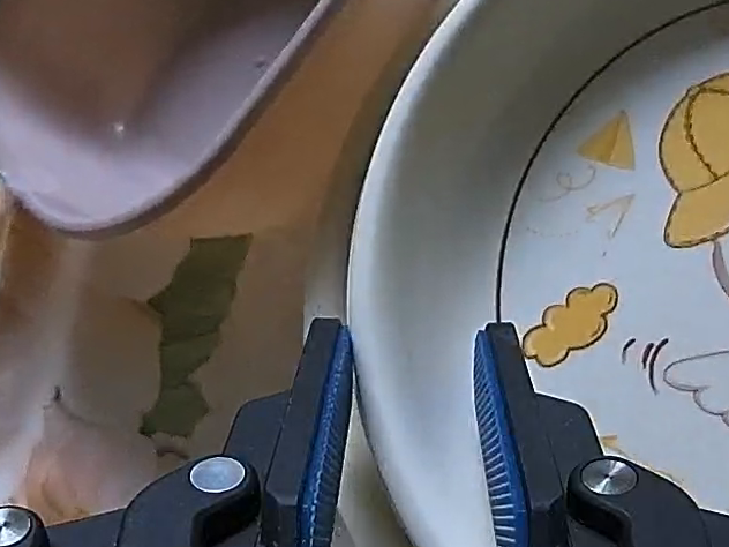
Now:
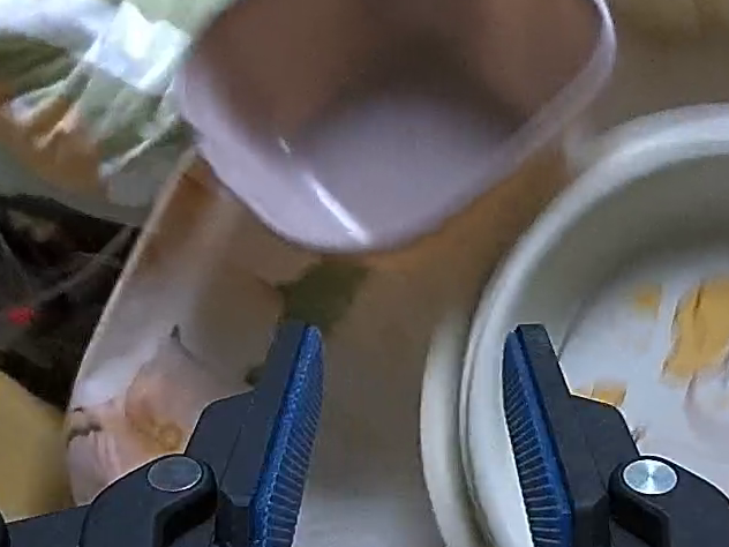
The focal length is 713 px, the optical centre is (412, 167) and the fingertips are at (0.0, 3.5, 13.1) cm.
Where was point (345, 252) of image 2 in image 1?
[158, 207]
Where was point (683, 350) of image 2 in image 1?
[687, 195]
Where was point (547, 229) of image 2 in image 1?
[418, 75]
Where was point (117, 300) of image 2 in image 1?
out of view
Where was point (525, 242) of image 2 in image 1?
[397, 107]
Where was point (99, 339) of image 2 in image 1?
out of view
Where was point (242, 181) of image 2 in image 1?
[50, 182]
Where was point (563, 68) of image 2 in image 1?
out of view
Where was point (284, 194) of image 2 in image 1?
[110, 179]
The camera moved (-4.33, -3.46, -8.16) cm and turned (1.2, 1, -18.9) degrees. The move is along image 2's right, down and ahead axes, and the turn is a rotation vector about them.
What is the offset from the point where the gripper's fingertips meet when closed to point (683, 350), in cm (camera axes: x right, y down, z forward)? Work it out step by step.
Match in image 1: (687, 195)
Lens distortion: too large to triangulate
Depth by eye ≈ 22.8 cm
Right of the camera ≈ 9.3 cm
Down from the camera ≈ 6.3 cm
Offset = (right, down, depth) - fingertips = (9.3, 6.3, 22.8) - (0.0, 3.5, 13.1) = (9.3, 2.8, 9.7) cm
Is that point where the fingertips would close? no
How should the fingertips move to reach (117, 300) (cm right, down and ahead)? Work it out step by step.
Match in image 1: out of view, so can't triangulate
Depth by eye ≈ 29.3 cm
Right of the camera ≈ -13.1 cm
Down from the camera ≈ 5.9 cm
Offset = (right, down, depth) - fingertips = (-13.1, 5.9, 29.3) - (0.0, 3.5, 13.1) = (-13.1, 2.4, 16.2) cm
Is that point where the fingertips would close? no
